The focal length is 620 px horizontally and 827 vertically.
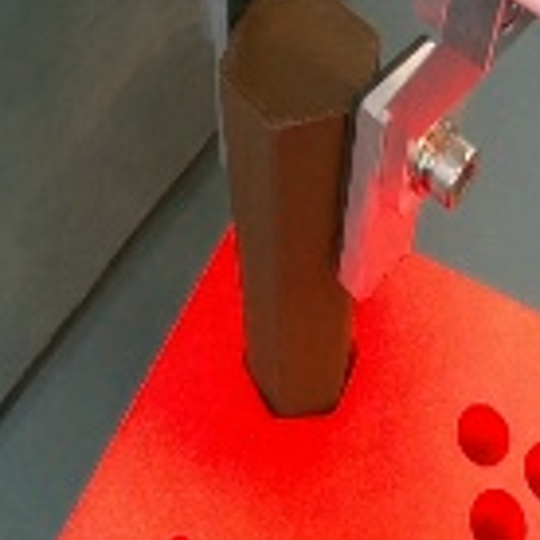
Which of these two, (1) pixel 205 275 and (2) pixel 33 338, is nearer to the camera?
(1) pixel 205 275

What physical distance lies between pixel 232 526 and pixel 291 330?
48 millimetres

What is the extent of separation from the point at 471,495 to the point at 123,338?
0.495 feet

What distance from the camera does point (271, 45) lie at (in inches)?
5.08

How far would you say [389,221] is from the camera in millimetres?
129

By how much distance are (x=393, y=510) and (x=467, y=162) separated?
8.6cm

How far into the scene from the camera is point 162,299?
0.266 metres

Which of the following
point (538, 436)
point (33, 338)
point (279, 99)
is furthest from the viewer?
point (33, 338)

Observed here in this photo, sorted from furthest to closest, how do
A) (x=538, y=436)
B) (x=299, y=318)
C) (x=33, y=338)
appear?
(x=33, y=338)
(x=538, y=436)
(x=299, y=318)

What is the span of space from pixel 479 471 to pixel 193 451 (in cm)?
8.3

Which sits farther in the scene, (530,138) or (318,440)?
(530,138)

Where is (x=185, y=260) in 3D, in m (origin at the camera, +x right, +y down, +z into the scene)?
(-0.037, -0.003, 0.275)

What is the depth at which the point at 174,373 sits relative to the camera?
0.627 feet

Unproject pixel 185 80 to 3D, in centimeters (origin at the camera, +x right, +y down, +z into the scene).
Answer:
(-3.9, -6.6, 29.1)

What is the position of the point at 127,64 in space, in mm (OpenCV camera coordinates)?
(-63, -68, 275)

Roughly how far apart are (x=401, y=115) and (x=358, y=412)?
3.49 inches

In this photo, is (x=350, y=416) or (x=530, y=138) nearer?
(x=350, y=416)

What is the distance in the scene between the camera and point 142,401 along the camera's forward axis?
0.187 metres

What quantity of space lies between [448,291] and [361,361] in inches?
1.36

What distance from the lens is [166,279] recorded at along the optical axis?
0.889 feet

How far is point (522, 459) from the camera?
0.569 ft

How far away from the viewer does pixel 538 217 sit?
27.3cm

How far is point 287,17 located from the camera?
133 millimetres
